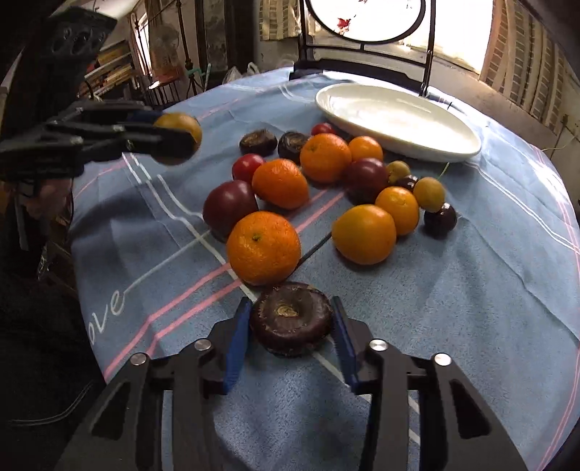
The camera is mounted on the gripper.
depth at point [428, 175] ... 20.1 centimeters
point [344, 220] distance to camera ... 13.4 centimeters
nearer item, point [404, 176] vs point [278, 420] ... point [278, 420]
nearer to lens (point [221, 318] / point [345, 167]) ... point [221, 318]
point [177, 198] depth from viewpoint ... 19.0 centimeters
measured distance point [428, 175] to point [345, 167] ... 10.7 centimeters
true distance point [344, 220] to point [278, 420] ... 11.9 centimeters
